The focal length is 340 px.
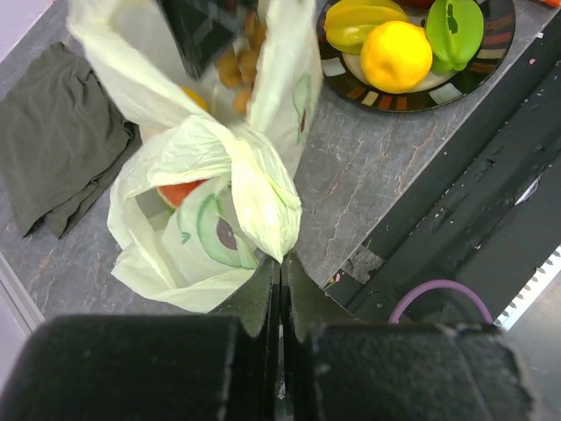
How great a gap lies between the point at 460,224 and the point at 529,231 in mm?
64

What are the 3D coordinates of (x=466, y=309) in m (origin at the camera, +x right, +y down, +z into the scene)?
(0.180, 0.097, 0.339)

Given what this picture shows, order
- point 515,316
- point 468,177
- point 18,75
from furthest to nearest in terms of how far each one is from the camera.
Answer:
1. point 18,75
2. point 468,177
3. point 515,316

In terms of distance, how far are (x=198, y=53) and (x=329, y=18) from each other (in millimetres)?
227

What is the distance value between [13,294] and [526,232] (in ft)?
2.20

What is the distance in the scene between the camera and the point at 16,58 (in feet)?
2.01

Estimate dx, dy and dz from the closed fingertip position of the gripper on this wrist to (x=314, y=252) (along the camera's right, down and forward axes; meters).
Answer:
(0.035, 0.028, 0.247)

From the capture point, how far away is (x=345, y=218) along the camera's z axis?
1.298 feet

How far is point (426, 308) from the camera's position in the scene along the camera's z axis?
348mm

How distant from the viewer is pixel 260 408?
0.213 feet

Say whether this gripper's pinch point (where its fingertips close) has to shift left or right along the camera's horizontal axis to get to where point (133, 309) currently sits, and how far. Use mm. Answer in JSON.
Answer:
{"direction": "left", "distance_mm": 193}

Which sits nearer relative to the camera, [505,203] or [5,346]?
[505,203]

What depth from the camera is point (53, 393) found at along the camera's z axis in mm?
29

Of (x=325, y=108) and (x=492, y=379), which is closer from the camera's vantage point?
(x=492, y=379)

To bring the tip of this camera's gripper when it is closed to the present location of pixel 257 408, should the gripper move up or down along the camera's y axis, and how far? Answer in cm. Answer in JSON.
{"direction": "down", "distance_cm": 1.7}

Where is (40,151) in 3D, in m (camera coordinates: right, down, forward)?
(-0.361, -0.089, 0.501)

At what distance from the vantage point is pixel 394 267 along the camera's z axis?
368 mm

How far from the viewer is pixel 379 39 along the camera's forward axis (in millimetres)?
357

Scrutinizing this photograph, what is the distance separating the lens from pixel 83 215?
1.609ft

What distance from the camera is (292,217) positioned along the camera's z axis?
131 mm

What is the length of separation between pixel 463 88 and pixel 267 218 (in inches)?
13.53

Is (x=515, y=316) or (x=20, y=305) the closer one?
(x=515, y=316)

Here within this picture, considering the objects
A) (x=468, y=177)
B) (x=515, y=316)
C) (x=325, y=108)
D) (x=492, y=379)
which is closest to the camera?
(x=492, y=379)

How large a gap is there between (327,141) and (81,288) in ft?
1.26

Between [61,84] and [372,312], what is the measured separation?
0.54 metres

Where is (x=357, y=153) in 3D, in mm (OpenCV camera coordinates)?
(86, -69, 410)

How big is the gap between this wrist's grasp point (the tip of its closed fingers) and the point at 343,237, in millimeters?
252
